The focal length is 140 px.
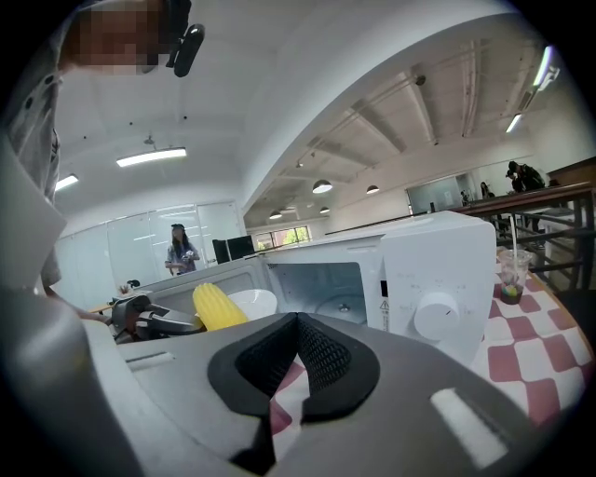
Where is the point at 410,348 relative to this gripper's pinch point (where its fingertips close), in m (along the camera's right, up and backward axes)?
(0.061, 0.001, 0.059)

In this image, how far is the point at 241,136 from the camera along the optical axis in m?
2.56

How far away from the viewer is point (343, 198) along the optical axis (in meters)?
5.57

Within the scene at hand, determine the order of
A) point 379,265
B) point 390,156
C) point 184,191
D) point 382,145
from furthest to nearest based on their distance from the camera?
1. point 390,156
2. point 382,145
3. point 184,191
4. point 379,265

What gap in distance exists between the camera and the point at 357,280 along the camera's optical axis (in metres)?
0.46

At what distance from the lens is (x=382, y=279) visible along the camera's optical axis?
0.15 metres

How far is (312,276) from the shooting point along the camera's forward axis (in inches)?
20.42

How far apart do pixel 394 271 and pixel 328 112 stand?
158.1 centimetres

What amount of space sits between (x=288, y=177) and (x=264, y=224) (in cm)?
187.7

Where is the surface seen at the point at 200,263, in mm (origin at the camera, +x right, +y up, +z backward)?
(-2236, -499, -2850)

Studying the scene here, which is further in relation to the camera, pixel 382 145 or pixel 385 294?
pixel 382 145

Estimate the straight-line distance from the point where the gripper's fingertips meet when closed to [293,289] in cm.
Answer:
35.4

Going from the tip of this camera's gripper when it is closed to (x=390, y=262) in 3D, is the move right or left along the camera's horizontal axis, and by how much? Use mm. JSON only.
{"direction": "right", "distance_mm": 95}

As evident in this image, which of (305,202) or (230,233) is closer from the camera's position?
(230,233)

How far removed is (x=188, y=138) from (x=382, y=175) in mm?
5983

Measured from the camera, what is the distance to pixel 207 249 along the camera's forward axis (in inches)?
114.83

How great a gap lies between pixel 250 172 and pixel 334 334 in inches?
120.64

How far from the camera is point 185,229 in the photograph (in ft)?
8.78

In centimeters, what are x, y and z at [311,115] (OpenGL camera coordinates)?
(13.5, 126.5, -114.2)

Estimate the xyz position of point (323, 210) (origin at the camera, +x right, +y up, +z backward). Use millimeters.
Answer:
(1018, 1252, -5495)

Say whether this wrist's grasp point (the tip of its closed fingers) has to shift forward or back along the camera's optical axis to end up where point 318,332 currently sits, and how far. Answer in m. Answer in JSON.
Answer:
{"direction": "back", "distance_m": 0.031}

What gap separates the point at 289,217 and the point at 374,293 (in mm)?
5366

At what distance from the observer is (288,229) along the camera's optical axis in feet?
16.86

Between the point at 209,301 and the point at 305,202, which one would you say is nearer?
the point at 209,301

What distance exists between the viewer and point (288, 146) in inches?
60.40

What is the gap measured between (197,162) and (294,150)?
2.74 m

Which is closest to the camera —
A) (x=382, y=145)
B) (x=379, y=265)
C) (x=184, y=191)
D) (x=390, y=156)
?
(x=379, y=265)
